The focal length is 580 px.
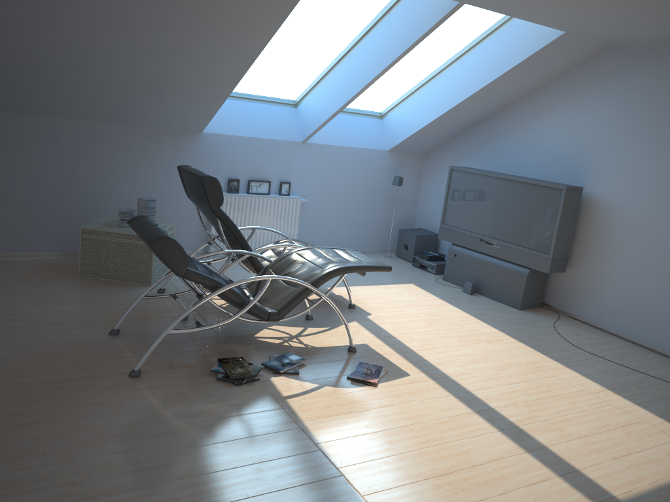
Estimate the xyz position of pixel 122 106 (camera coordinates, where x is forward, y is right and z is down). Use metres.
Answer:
(6.04, -2.22, -1.51)

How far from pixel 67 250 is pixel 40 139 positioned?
1228mm

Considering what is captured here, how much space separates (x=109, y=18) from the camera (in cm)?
462

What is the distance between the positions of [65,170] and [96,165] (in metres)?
0.32

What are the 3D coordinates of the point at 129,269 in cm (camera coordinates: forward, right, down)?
(576, -204, 19)

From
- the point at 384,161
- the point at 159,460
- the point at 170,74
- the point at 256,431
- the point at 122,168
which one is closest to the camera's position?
the point at 159,460

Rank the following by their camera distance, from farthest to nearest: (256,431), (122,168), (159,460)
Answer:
(122,168) > (256,431) > (159,460)

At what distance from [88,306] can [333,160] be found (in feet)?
12.9

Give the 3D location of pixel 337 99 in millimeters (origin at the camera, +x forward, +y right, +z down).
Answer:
(6787, 27, -1779)

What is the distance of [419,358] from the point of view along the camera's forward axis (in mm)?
4772

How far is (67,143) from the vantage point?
6210 millimetres

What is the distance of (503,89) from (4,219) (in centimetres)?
571

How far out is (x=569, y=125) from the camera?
6.49m

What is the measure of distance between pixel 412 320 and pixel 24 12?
13.8 ft

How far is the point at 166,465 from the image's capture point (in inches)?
117

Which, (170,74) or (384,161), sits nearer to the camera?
(170,74)

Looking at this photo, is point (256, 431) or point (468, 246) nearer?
point (256, 431)

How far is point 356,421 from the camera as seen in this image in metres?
3.63

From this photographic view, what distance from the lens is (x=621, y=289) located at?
5.96m

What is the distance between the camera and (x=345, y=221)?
821 cm

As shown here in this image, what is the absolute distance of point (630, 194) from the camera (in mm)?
5875

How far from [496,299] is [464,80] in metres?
2.63

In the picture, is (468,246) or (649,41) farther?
(468,246)
